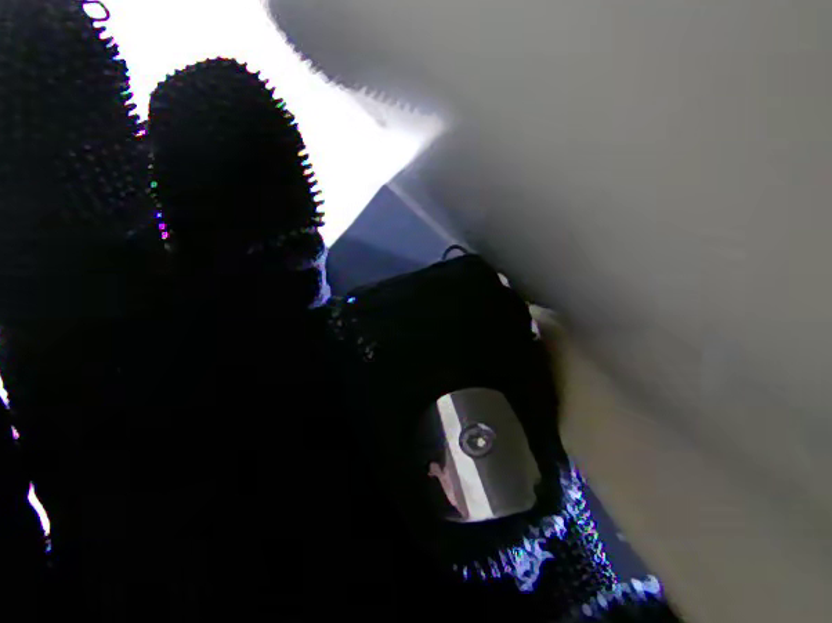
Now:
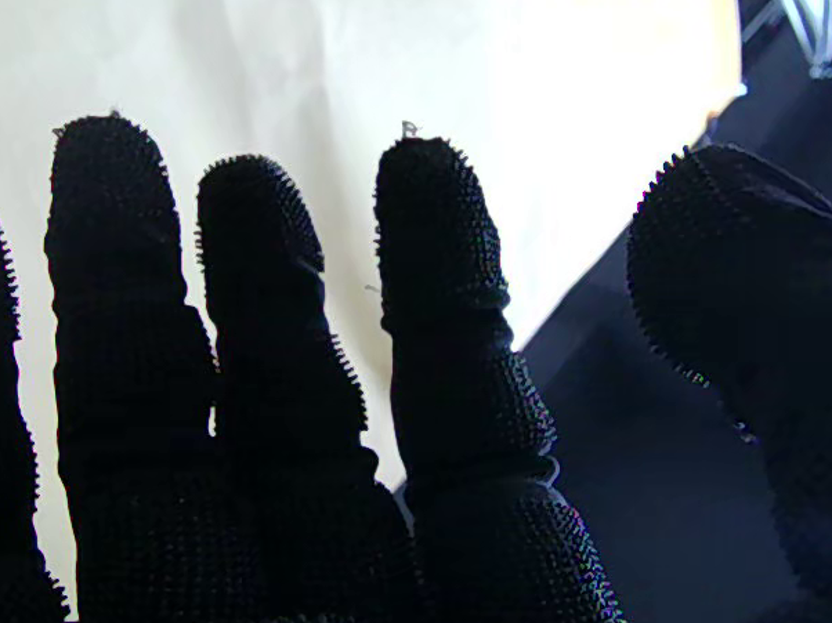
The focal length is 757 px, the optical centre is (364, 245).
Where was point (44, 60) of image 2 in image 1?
out of view
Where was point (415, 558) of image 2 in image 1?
on the gripper
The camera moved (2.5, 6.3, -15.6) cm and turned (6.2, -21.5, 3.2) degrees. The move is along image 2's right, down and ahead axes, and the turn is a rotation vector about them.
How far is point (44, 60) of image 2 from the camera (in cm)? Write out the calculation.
Match in image 1: out of view, so can't triangulate
Depth by eye ~ 75.0 cm
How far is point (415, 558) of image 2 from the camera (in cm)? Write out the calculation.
Match in image 1: it moves with the camera, so can't triangulate
Depth by eye ~ 10.3 cm
